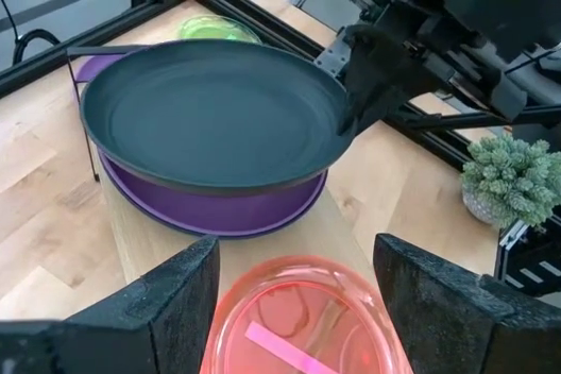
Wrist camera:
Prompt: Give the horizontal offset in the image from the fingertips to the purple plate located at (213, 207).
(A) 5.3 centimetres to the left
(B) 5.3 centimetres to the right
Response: A

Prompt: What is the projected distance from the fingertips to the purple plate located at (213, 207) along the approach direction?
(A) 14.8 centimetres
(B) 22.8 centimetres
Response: A

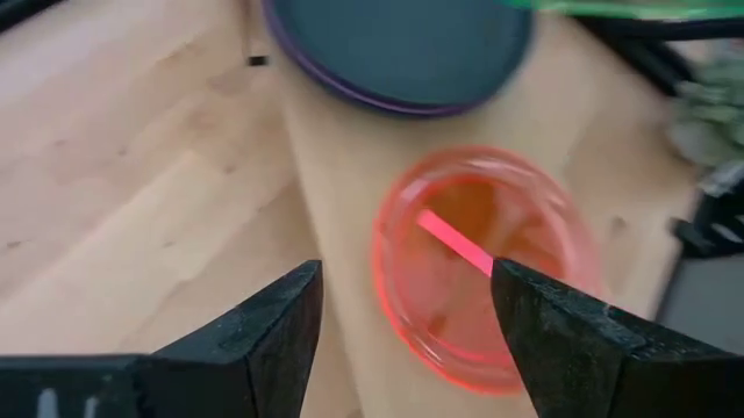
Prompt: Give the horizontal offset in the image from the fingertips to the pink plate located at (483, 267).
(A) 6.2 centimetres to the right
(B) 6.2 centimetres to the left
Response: A

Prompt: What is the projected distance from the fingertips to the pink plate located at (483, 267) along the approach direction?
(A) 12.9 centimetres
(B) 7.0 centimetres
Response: A

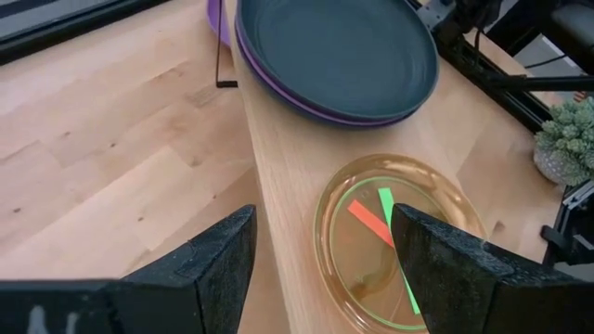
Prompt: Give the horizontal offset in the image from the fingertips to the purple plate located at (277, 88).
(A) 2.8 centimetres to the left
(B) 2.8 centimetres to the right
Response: A

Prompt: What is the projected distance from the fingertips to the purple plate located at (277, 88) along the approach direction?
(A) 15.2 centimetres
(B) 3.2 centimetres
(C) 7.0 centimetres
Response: A

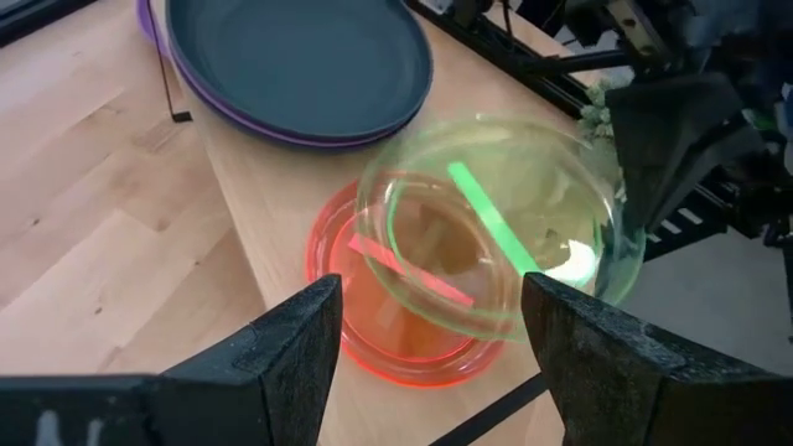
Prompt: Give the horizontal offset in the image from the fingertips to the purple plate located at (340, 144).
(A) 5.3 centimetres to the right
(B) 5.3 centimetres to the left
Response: B

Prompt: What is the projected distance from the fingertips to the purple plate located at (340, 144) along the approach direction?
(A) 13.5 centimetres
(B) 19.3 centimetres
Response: B

